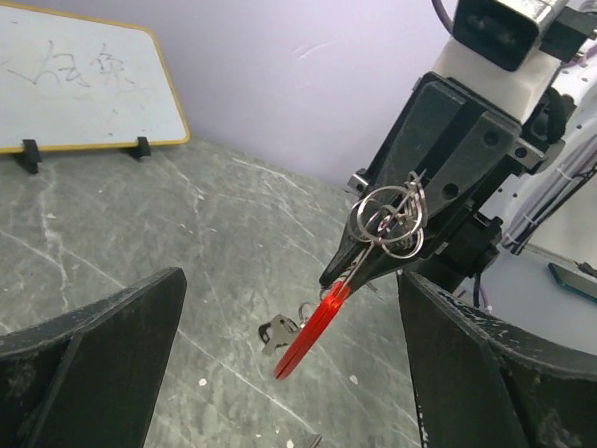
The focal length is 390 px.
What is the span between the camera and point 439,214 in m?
0.230

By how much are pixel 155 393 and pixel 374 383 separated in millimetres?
343

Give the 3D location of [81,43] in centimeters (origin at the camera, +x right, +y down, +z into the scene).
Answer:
(-31.8, -26.5, 58.0)

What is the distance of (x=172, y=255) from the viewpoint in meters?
0.467

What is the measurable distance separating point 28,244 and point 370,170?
0.360 meters

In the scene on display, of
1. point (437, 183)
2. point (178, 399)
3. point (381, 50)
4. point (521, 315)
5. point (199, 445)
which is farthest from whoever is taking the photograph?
point (381, 50)

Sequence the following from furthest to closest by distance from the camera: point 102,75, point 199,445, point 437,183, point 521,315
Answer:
point 521,315
point 102,75
point 199,445
point 437,183

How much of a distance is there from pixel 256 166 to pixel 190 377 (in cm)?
44.3

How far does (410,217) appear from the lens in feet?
0.667

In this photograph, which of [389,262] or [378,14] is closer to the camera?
[389,262]

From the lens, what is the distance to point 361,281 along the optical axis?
20.2 cm

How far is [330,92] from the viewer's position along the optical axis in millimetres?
734

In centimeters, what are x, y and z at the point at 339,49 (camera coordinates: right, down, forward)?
(7.3, -30.9, 69.5)

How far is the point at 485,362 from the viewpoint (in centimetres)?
7.5

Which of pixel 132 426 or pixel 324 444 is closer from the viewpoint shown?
pixel 132 426

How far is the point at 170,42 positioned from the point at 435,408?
771 mm

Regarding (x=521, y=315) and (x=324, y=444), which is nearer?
(x=324, y=444)

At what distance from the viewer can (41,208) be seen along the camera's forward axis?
454mm

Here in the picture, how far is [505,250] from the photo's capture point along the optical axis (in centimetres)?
82.1

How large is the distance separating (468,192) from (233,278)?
0.321 meters

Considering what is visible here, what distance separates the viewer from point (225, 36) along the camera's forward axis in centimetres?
70.3

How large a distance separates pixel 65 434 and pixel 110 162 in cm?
55.9

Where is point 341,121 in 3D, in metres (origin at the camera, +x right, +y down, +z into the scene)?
(0.084, -0.198, 0.762)
